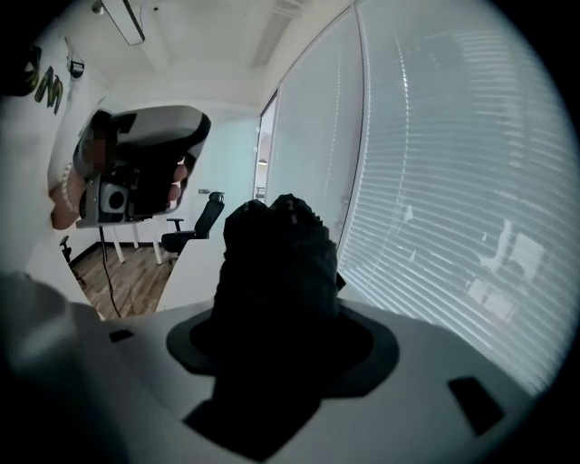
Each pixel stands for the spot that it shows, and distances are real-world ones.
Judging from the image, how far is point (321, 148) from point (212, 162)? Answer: 193.9 centimeters
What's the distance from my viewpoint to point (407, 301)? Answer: 32.1 centimeters
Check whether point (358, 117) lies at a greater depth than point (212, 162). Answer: no
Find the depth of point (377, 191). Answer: 41.8 centimeters
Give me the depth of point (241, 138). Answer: 190.4 centimeters
